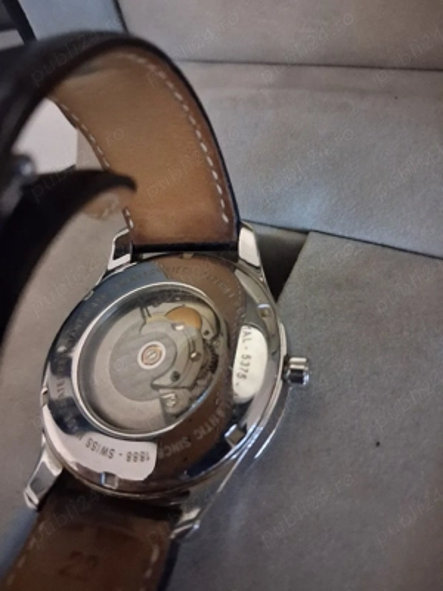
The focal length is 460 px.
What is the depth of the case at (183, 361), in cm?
7.9
